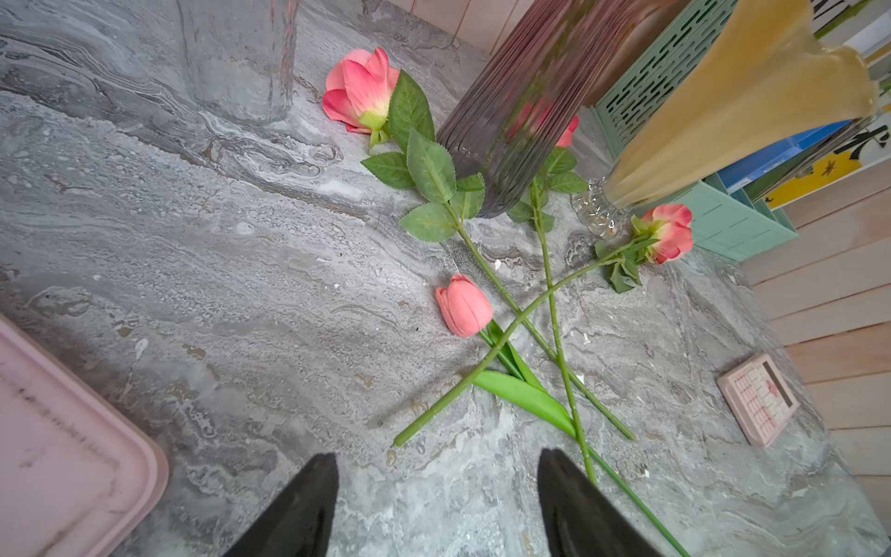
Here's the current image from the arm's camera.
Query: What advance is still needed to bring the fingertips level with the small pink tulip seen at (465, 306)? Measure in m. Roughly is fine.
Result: 0.13 m
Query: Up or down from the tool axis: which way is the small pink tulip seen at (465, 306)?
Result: Down
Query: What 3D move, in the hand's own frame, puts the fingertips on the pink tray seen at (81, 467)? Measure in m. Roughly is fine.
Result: Left: 0.14 m, then down: 0.03 m, then forward: 0.02 m
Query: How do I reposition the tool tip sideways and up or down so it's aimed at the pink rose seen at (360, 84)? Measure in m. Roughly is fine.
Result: Left: 0.07 m, then up: 0.11 m
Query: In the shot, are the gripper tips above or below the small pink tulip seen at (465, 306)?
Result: Below
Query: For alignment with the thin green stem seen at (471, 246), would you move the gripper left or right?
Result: Right
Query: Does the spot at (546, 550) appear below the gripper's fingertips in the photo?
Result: Yes
